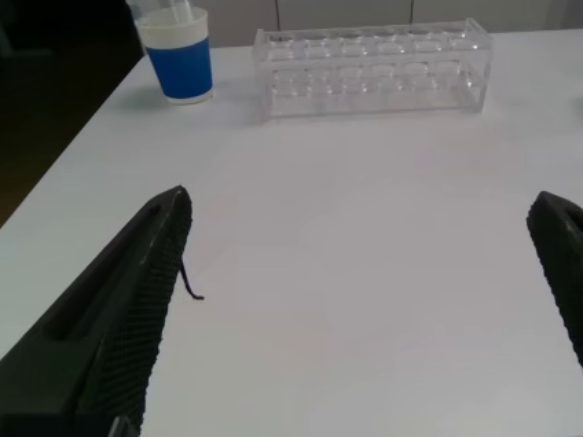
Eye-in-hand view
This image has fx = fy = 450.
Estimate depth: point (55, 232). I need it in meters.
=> Around 0.364 meters
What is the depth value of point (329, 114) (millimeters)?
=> Around 478 millimeters
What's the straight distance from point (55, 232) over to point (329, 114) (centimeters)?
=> Around 28.4 centimeters
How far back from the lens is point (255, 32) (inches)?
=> Around 52.3 inches
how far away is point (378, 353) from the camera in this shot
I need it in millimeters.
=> Around 252 millimeters
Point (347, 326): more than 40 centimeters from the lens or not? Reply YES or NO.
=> NO
